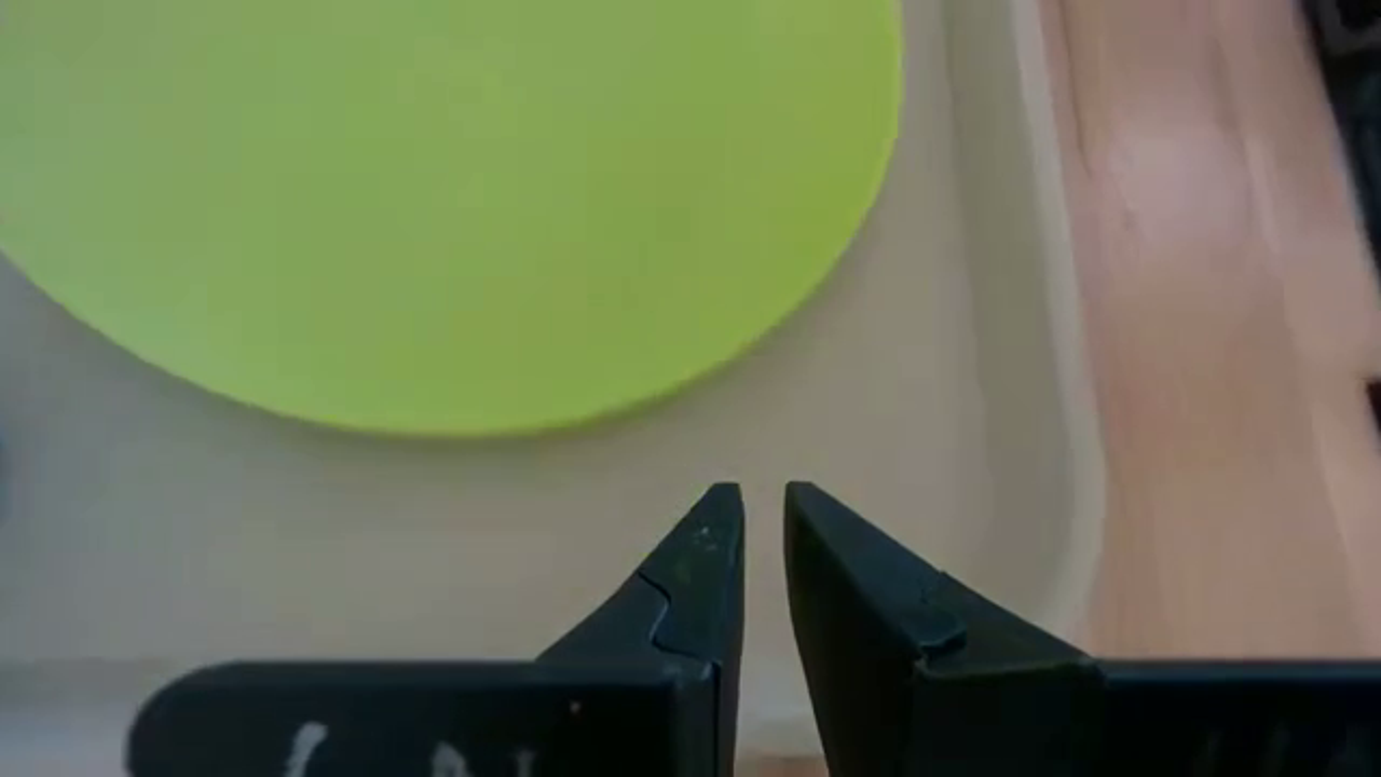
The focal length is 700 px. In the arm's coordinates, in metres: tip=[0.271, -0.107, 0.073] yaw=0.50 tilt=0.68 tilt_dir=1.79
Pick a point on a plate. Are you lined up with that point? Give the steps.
Plate: at (432, 195)
Going straight down, the gripper lands at: (666, 557)
Offset right in the picture ≈ -0.068 m
Offset up in the picture ≈ 0.093 m
Picture right, in the arm's axes = (cos(yaw), sin(yaw)) = (cos(0.50), sin(0.50)) = (0.878, 0.479)
Picture up, in the arm's axes = (-sin(yaw), cos(yaw)) = (-0.479, 0.878)
Move = offset right × picture right + offset up × picture up = -0.068 × (0.878, 0.479) + 0.093 × (-0.479, 0.878) = (-0.104, 0.049) m
New position = tip + move = (0.271, -0.107) + (-0.104, 0.049) = (0.167, -0.058) m
Length of the move = √((-0.104)² + 0.049²) = 0.115 m
Lined up (within 0.02 m)? 0.115 ≥ 0.02, so no
